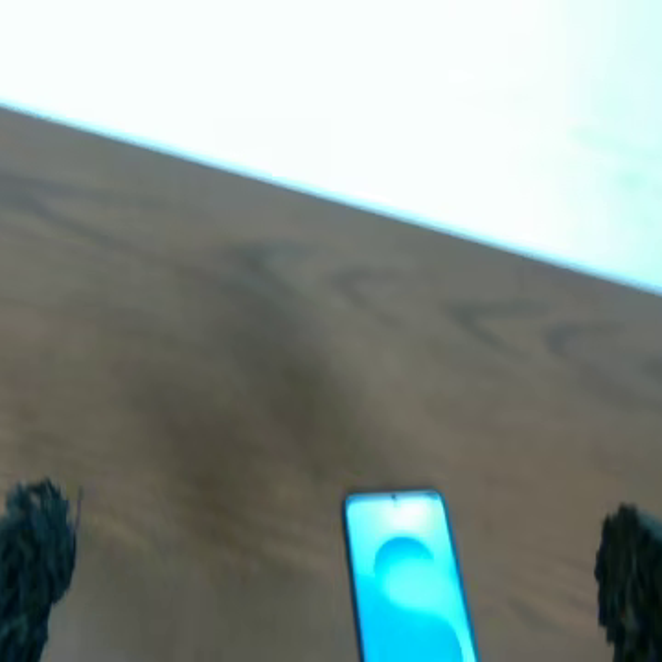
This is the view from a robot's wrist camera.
I need the distance between the fingertips and the phone.
A. 49 millimetres
B. 92 millimetres
C. 173 millimetres
D. 325 millimetres
=> D
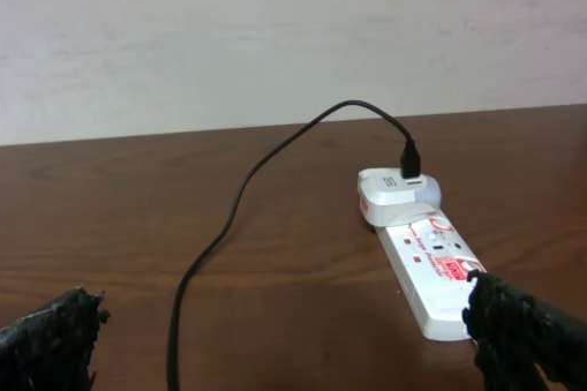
I need the distance between the fingertips and the white adapter seen at (431, 257).
A. 246 millimetres
B. 435 millimetres
=> A
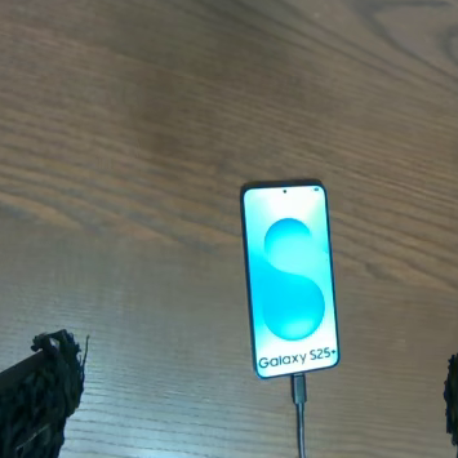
I need the distance between the fingertips and the phone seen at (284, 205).
A. 157 millimetres
B. 449 millimetres
C. 265 millimetres
=> C
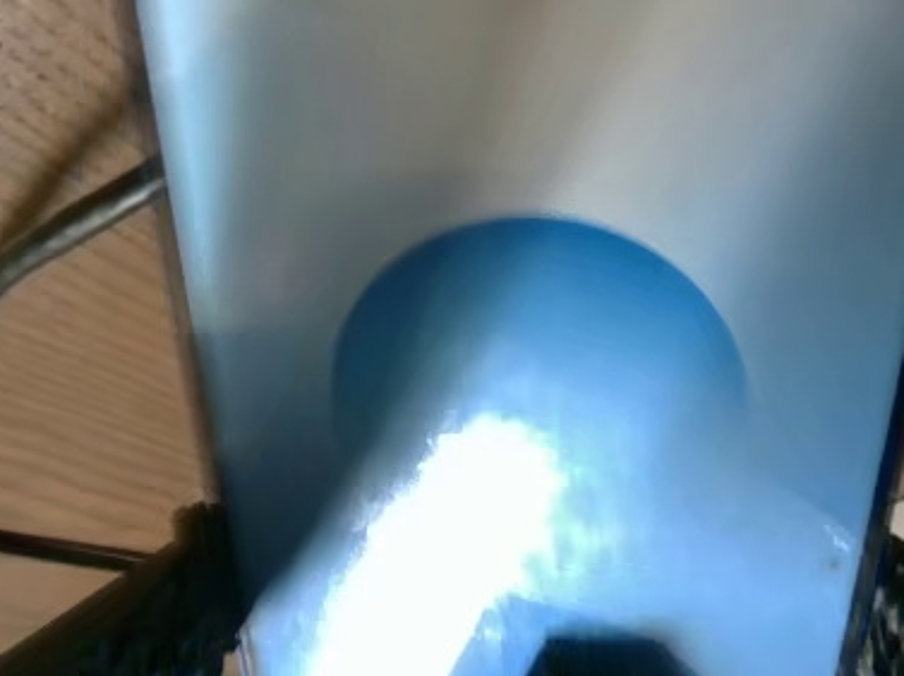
I need the distance between the fingertips and the phone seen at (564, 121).
A. 57 millimetres
B. 28 millimetres
=> A
